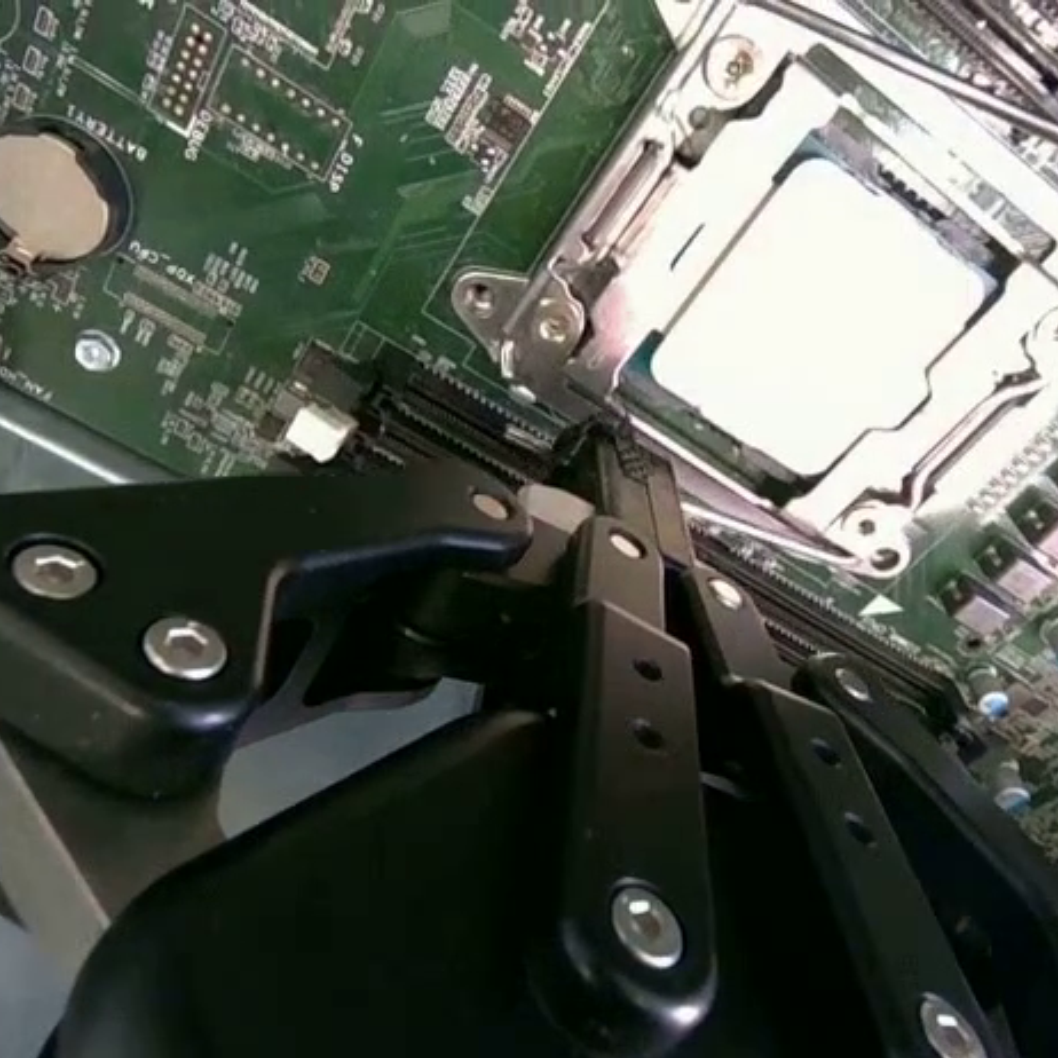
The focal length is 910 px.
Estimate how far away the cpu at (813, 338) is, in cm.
14.4
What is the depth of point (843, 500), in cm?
16.8
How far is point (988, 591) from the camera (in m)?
0.181
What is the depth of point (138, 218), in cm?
15.0
